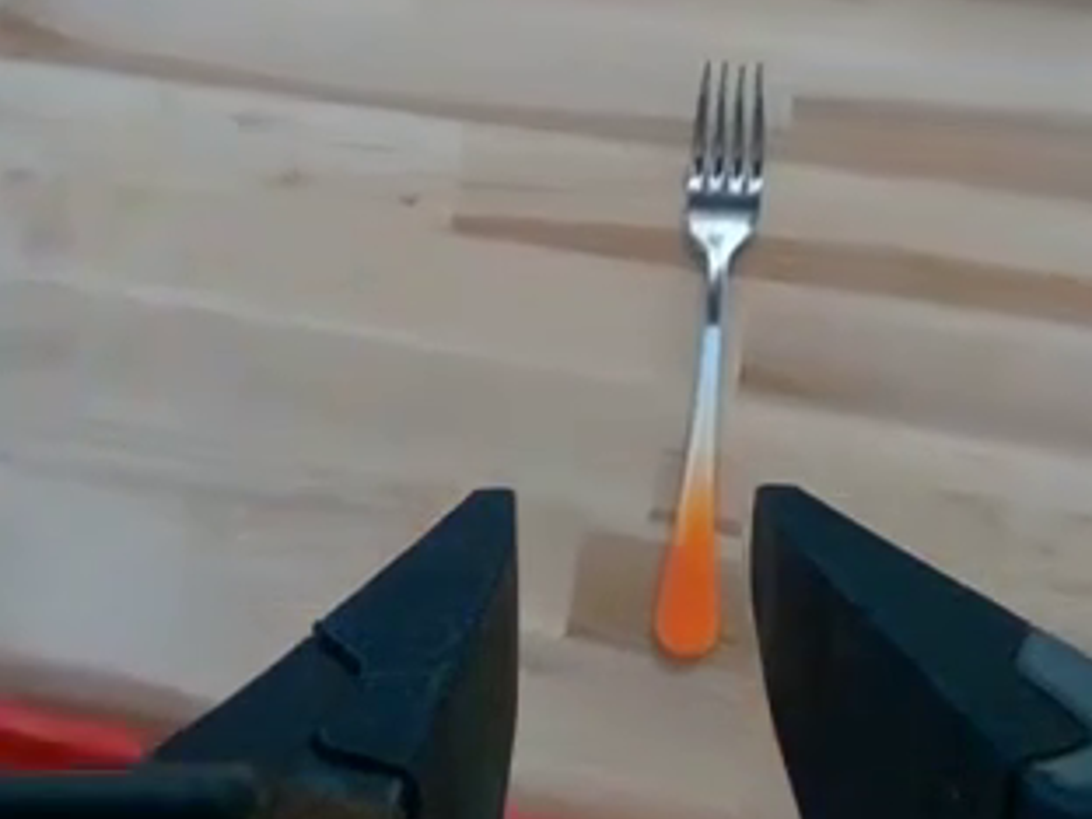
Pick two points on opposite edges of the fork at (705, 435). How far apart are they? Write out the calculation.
Physical size ≈ 21.2 cm
Opposite edges: (689, 657), (733, 67)
Size in the image = √((733 − 689)² + (657 − 67)²) = 592 px
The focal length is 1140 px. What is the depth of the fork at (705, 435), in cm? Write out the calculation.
Depth = focal length × physical size / size in the image = 1140 × 21.2 / 592 = 40.8 cm
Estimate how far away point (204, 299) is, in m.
0.432
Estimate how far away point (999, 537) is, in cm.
37.8
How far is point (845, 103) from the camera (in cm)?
41.4
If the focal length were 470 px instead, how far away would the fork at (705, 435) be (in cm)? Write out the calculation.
Depth = focal length × physical size / size in the image = 470 × 21.2 / 592 = 16.8 cm
